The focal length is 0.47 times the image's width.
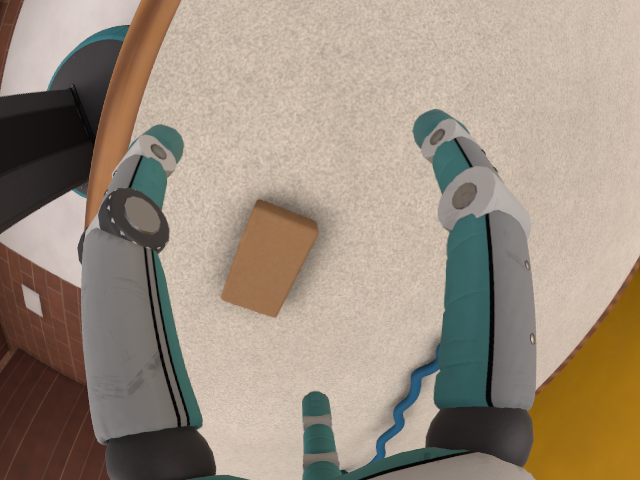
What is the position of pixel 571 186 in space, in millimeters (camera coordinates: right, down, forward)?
(419, -89, 375)

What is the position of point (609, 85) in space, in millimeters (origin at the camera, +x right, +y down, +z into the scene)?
(496, -265, 295)

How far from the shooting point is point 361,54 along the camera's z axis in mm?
287

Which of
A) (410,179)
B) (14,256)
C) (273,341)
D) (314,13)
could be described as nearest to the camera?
(314,13)

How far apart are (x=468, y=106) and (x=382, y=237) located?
0.205 meters

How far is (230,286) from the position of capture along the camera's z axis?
0.364 m

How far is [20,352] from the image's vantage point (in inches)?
55.18

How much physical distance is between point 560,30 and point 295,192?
464mm

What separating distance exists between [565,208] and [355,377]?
48.2cm

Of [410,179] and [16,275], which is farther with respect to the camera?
[16,275]

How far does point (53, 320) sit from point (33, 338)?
0.446m

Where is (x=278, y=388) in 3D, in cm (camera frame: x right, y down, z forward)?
(-7.7, 27.7, 51.3)

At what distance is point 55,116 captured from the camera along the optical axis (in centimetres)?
54.2

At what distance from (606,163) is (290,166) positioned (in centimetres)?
55.7

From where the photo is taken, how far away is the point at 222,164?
0.331 metres

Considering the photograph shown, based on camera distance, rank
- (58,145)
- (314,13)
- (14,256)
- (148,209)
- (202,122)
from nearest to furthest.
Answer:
1. (148,209)
2. (314,13)
3. (202,122)
4. (58,145)
5. (14,256)

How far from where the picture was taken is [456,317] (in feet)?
0.157

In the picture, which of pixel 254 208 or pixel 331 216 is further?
pixel 331 216

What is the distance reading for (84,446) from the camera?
1220mm

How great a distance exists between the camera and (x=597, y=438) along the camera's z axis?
0.732 m

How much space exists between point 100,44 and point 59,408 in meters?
2.242

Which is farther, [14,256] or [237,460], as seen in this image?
[14,256]

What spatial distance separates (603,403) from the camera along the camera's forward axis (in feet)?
2.614
